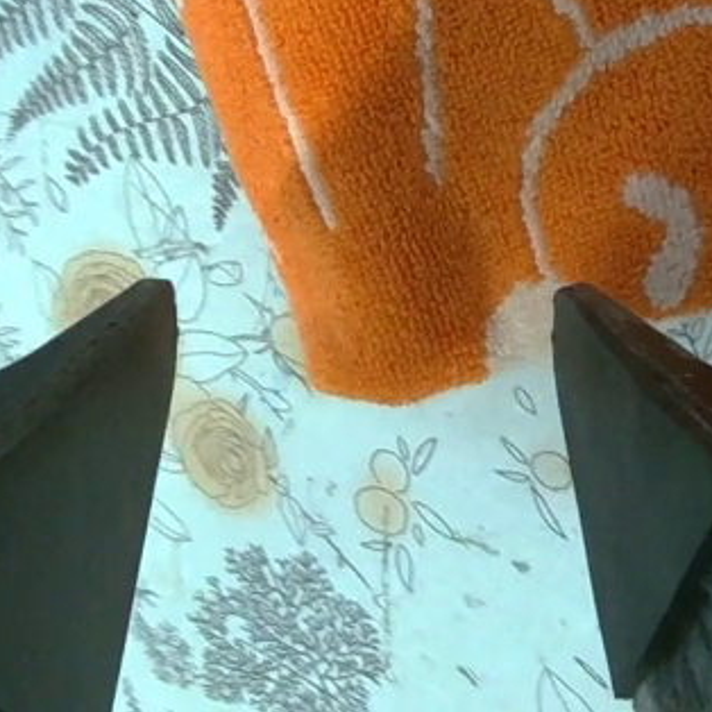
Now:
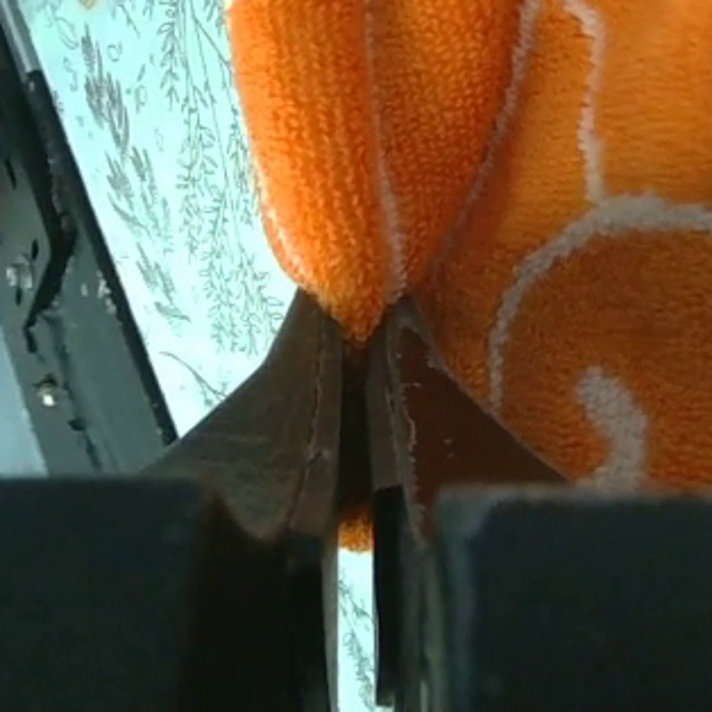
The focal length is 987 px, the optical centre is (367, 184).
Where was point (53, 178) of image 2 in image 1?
out of view
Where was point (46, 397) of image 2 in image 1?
out of view
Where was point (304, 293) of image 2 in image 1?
moved
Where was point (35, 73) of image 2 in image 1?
out of view
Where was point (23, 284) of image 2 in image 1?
out of view
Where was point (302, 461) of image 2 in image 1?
on the gripper
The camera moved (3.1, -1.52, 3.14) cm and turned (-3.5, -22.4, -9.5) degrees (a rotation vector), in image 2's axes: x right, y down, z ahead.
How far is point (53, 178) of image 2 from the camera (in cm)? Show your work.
Match in image 1: out of view, so can't triangulate
Depth by eye ≈ 36.4 cm
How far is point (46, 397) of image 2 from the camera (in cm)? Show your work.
Match in image 1: out of view, so can't triangulate
Depth by eye ≈ 39.3 cm
